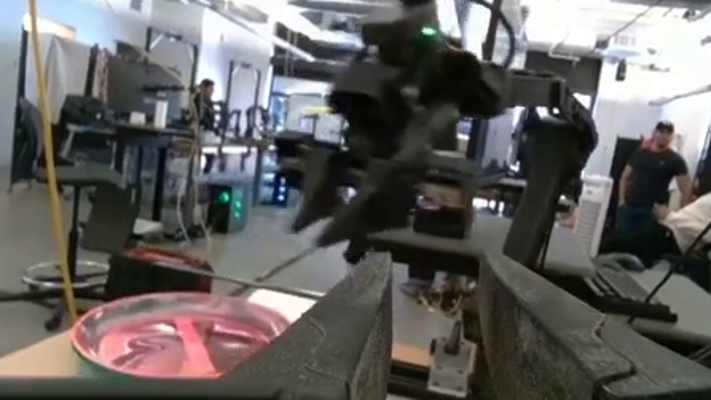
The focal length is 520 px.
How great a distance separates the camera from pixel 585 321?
71 mm

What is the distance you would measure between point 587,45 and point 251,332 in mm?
5288

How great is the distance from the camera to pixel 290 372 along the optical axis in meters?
0.061

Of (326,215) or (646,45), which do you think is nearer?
(326,215)

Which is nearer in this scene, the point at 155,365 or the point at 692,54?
the point at 155,365

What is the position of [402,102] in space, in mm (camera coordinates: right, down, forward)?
(37, -75, 397)

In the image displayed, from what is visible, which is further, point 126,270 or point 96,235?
point 96,235

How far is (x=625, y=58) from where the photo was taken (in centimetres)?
476.3

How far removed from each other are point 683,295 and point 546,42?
4388mm

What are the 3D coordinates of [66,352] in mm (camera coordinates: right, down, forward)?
(-201, 107, 373)

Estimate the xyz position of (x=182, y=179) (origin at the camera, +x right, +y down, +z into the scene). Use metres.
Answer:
(-1.332, -0.162, 4.096)

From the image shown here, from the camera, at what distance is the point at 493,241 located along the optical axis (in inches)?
40.32

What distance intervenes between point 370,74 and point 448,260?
2.059 feet

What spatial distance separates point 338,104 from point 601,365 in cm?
37.1

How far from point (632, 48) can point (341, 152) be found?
5273 mm

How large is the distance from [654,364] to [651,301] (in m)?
1.032

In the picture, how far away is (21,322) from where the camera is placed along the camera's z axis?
2.505 meters

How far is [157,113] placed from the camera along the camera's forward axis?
3.771 metres

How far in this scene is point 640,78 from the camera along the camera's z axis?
15.608 ft

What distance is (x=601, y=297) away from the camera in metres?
0.952

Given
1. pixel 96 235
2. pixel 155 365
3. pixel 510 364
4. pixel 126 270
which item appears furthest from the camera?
pixel 96 235

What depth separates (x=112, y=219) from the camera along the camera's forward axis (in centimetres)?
326.3

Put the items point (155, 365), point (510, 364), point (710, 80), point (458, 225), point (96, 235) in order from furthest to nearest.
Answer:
point (710, 80)
point (96, 235)
point (458, 225)
point (155, 365)
point (510, 364)
